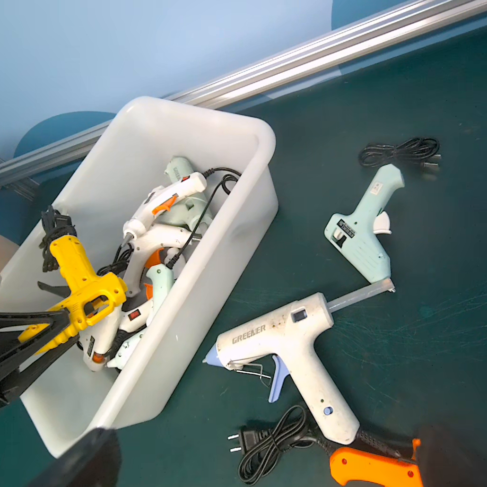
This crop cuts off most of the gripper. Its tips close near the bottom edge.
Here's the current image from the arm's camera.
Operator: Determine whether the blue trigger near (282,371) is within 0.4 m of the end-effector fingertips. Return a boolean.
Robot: True
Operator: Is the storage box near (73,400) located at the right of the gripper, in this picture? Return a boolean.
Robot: False
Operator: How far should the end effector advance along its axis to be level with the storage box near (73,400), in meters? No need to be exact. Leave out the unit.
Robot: 0.20
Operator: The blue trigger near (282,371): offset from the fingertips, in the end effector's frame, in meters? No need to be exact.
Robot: right 0.02; down 0.18; forward 0.22
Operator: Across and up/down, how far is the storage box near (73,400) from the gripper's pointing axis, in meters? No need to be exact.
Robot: left 0.22; down 0.20
